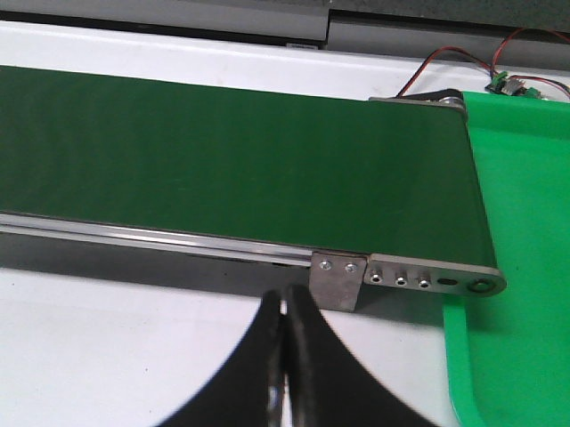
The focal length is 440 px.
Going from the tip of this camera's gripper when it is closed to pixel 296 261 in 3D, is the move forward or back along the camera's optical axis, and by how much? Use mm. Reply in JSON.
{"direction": "forward", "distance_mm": 159}

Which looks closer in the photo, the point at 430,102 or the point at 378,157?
the point at 378,157

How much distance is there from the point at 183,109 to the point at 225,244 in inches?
5.15

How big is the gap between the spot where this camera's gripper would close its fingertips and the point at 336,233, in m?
0.161

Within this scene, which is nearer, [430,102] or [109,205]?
[109,205]

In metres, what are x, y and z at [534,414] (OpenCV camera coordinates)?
(0.155, 0.130, 0.271)

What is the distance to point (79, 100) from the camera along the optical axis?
0.348 m

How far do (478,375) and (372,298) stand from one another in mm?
82

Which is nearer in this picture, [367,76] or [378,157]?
[378,157]

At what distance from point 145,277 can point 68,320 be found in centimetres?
5.8

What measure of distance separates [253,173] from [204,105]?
8.4 cm

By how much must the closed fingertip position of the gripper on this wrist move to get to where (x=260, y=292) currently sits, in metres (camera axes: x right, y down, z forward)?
(-0.019, 0.034, 0.209)

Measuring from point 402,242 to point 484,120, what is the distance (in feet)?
0.751

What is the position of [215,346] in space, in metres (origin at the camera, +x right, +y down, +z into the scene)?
(-0.045, 0.097, 0.298)

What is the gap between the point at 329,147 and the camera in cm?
32.3

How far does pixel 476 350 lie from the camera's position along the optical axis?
29.5 cm

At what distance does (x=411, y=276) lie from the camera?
26.4 cm

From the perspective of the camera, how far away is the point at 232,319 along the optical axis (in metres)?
0.311

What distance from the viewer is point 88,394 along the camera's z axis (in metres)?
0.277

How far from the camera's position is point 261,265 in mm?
339

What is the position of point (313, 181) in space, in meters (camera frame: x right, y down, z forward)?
(0.022, -0.015, 0.301)

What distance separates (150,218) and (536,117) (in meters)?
0.368

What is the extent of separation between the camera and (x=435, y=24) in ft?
1.669

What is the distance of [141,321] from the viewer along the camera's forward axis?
12.14 inches

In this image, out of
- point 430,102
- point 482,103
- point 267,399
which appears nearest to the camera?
point 267,399

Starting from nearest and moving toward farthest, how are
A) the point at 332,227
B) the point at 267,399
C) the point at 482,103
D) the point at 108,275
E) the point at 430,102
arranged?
the point at 267,399 → the point at 332,227 → the point at 108,275 → the point at 430,102 → the point at 482,103

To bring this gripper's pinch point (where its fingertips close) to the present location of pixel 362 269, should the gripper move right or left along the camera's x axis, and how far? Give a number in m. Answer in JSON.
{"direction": "right", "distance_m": 0.047}
